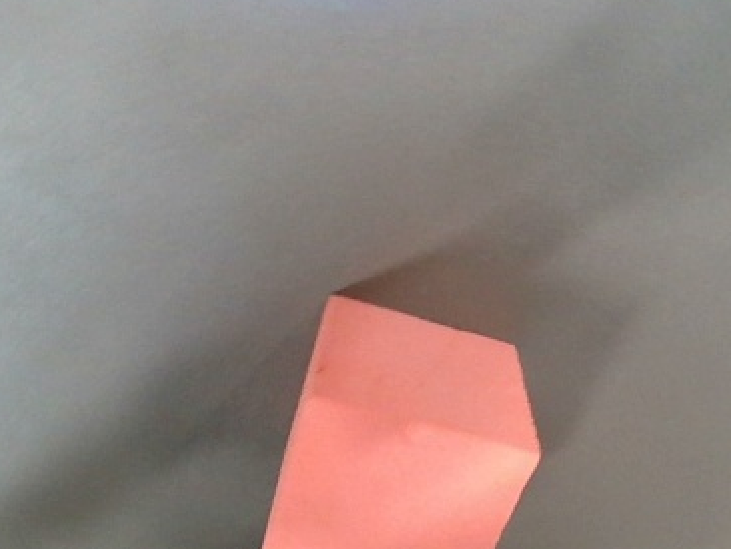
(1) Pick the farther one: the surface at (403, 255) or the orange block at (401, 471).
A) the orange block at (401, 471)
B) the surface at (403, 255)
Solution: B
(2) Pick the farther one: the surface at (295, 443) or the surface at (151, 341).
A) the surface at (151, 341)
B) the surface at (295, 443)
Solution: A
(3) Pick the farther one: the surface at (711, 39) or the surface at (729, 533).
A) the surface at (729, 533)
B) the surface at (711, 39)
Solution: A
